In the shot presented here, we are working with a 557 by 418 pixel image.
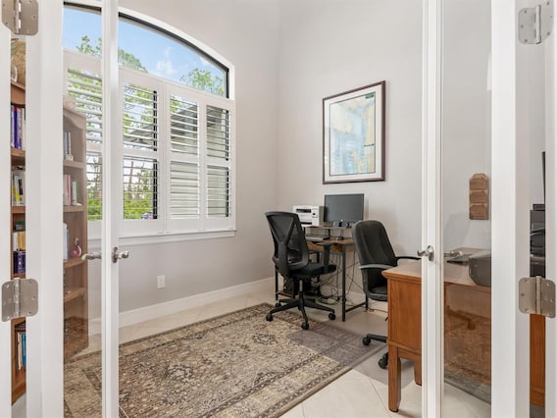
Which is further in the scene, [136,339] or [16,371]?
[136,339]

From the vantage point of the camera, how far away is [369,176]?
10.7ft

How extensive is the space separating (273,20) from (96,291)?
4.23 meters

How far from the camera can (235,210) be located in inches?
147

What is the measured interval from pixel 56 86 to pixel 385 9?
11.1 feet

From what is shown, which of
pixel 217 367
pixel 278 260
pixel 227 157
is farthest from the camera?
pixel 227 157

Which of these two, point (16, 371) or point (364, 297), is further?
point (364, 297)

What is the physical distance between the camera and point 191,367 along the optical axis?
6.78 feet

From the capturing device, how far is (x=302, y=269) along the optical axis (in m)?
2.89

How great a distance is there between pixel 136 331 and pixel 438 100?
2.91 meters

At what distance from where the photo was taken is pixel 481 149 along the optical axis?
0.92 metres

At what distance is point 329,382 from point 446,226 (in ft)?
4.38

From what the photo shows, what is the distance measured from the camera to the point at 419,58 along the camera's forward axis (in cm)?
287

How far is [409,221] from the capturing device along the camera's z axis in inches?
117

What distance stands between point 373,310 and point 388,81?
2.47 meters

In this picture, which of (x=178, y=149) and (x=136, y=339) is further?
(x=178, y=149)

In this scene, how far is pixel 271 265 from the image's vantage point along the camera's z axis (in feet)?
13.6

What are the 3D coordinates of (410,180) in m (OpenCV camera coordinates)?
(1.35, -0.30, 2.97)

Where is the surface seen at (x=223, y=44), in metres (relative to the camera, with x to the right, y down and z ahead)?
(-0.67, -1.98, 3.54)

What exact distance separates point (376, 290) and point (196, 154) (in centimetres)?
237

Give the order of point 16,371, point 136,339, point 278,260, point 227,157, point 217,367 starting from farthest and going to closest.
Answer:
1. point 227,157
2. point 278,260
3. point 136,339
4. point 217,367
5. point 16,371

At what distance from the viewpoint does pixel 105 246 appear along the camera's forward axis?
1.19 m

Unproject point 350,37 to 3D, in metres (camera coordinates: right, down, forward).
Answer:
(0.84, -2.00, 3.41)
